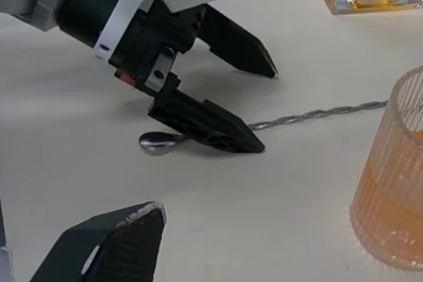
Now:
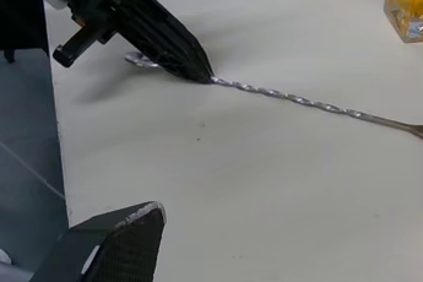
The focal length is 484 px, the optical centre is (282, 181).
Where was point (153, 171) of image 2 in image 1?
[84, 131]
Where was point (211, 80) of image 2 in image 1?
hidden
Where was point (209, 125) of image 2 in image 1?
hidden
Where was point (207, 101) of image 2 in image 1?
hidden
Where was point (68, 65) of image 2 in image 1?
moved
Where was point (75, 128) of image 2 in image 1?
[4, 88]
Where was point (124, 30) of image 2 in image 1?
moved
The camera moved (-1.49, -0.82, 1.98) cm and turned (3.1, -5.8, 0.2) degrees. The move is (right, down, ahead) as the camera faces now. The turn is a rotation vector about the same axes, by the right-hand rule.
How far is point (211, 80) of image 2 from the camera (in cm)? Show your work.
Match in image 1: hidden, so can't triangulate
Depth by eye ≈ 34.8 cm
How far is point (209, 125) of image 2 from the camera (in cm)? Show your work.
Match in image 1: hidden, so can't triangulate
Depth by eye ≈ 32.1 cm
